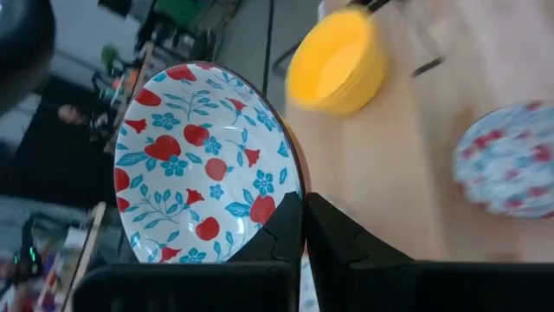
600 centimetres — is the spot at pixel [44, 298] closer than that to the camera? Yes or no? yes
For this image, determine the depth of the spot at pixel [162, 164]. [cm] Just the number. 16
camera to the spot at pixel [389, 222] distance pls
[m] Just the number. 0.26
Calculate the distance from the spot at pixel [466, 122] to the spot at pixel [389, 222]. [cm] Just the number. 22
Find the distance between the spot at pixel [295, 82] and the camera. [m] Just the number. 0.36
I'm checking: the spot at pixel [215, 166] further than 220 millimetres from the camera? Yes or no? no
